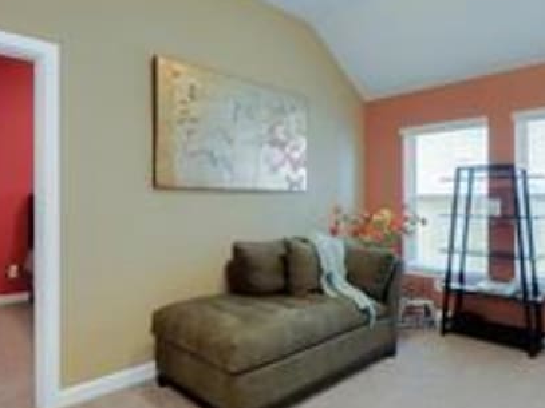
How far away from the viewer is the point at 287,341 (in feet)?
7.88

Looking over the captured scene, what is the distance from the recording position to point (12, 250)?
521 centimetres

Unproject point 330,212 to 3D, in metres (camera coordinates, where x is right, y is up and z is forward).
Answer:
(0.57, -0.08, 4.39)

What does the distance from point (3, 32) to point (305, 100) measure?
2.39 metres

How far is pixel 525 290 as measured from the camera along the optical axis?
336cm

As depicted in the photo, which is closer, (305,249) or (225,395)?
(225,395)

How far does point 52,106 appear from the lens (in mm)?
2538

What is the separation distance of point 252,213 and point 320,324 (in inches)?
49.6

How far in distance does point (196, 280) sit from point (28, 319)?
89.8 inches

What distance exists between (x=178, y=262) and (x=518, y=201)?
2.75 m

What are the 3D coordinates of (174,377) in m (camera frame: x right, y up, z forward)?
(-0.58, -1.04, 2.65)

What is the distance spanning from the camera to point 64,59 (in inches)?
103

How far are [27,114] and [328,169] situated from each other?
11.6ft

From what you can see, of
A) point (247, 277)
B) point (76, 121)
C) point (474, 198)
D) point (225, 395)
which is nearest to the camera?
point (225, 395)

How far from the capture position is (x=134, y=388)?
9.15 feet

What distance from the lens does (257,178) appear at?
3601 mm

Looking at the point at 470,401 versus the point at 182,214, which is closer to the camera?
the point at 470,401

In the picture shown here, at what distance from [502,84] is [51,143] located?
11.4 feet

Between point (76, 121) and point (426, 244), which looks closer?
point (76, 121)

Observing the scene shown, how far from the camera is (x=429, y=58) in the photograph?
399cm

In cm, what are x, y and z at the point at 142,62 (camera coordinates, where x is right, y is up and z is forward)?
(-83, 91, 296)

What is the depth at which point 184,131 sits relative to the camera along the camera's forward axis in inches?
122

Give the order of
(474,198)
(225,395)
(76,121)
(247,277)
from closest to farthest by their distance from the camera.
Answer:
(225,395) < (76,121) < (247,277) < (474,198)
